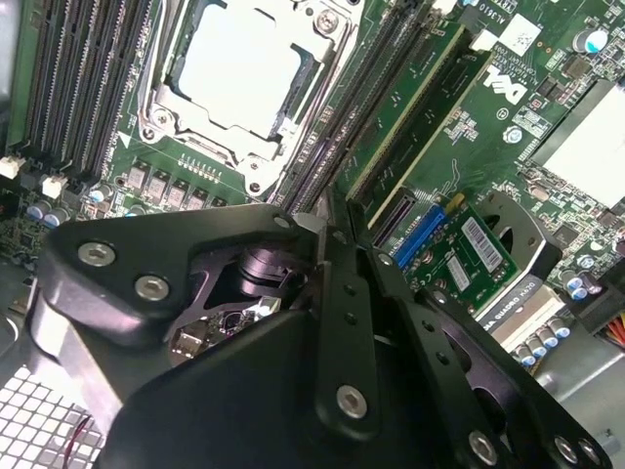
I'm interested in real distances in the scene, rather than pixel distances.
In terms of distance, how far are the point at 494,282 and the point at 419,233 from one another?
64mm

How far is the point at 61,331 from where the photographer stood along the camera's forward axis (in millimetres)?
70

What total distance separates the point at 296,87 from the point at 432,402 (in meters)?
0.135

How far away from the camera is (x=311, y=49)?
158mm

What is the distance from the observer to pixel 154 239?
0.084m

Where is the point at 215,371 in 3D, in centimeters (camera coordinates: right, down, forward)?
(-1.6, 2.4, 6.6)

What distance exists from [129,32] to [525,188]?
19.5 centimetres

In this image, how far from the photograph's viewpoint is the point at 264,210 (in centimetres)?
11.9

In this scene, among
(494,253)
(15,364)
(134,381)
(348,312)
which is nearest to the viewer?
(134,381)

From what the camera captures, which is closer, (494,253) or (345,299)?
(345,299)

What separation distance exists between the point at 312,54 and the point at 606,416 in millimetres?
231

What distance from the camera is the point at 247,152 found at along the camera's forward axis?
0.595ft

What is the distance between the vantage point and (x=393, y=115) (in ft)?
0.530

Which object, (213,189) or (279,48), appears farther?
(213,189)

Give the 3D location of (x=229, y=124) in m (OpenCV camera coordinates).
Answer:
(-0.037, -0.048, 0.174)

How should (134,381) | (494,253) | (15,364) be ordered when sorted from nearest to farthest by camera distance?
(134,381) < (494,253) < (15,364)

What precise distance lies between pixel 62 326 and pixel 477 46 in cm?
15.5

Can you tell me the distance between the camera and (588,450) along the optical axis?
3.30 inches

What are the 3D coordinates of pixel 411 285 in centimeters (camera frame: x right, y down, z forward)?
(4.8, 2.6, 18.7)

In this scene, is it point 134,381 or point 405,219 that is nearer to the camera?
point 134,381

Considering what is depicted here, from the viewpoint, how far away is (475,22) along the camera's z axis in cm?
14.0

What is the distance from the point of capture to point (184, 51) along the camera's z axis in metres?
0.159

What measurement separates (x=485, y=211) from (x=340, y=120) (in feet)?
0.247
